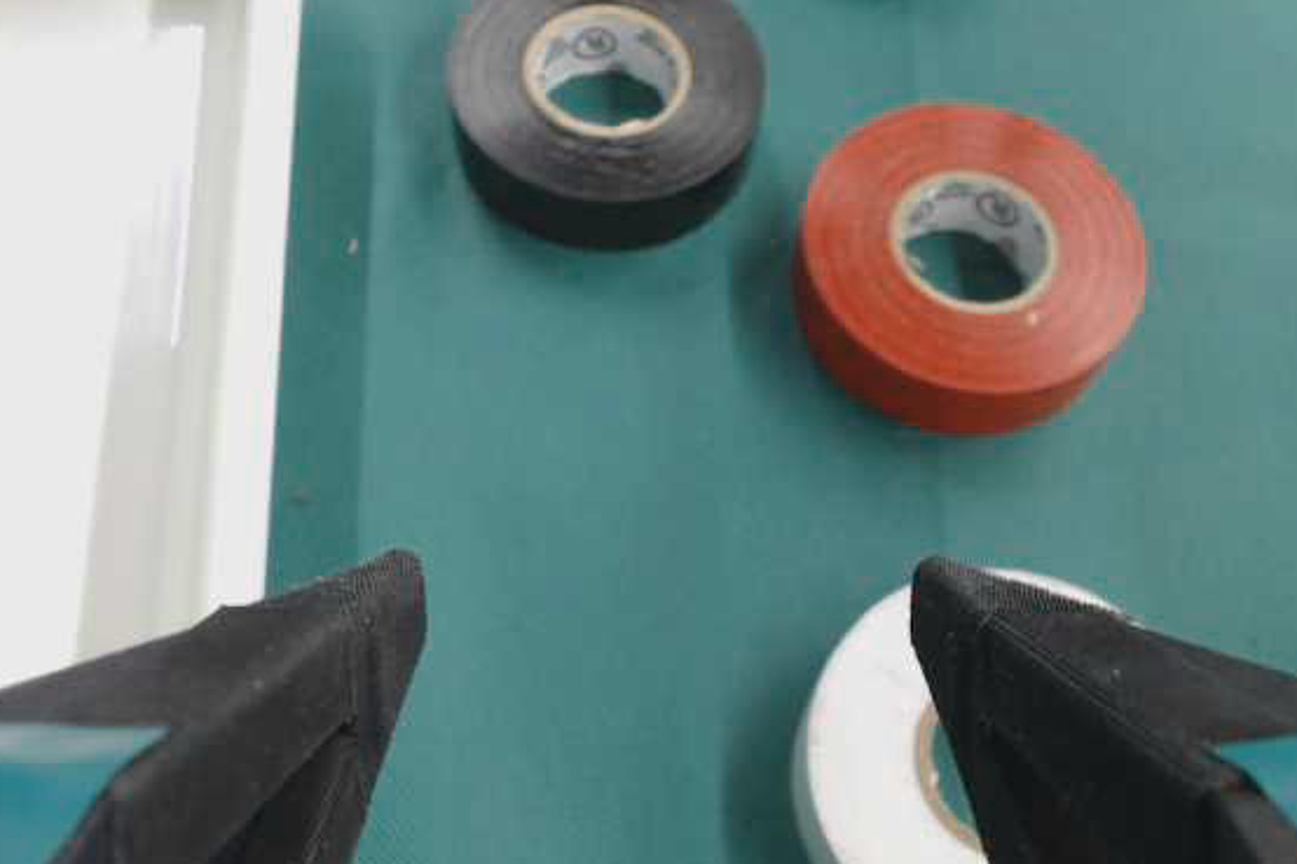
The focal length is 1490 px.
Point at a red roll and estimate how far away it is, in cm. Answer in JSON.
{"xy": [946, 364], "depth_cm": 30.4}
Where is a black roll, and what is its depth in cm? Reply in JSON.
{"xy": [635, 186], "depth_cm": 31.8}
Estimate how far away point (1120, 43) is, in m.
0.37
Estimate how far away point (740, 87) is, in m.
0.33
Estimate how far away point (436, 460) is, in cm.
30.9
